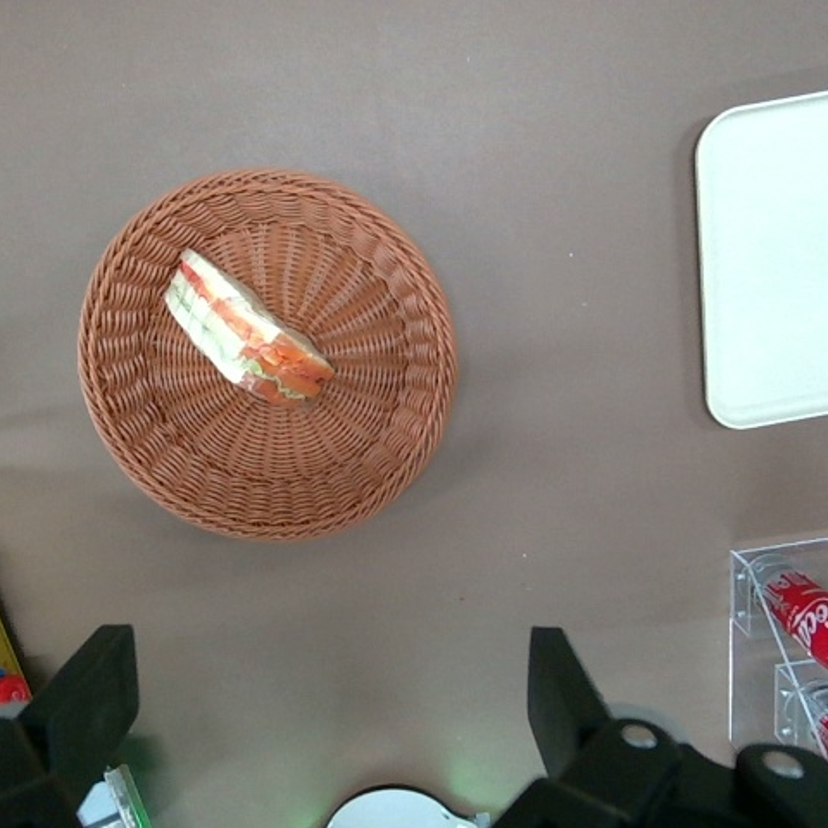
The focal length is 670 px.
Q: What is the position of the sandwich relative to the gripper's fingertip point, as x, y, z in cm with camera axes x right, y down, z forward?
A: (-8.5, -11.7, 29.4)
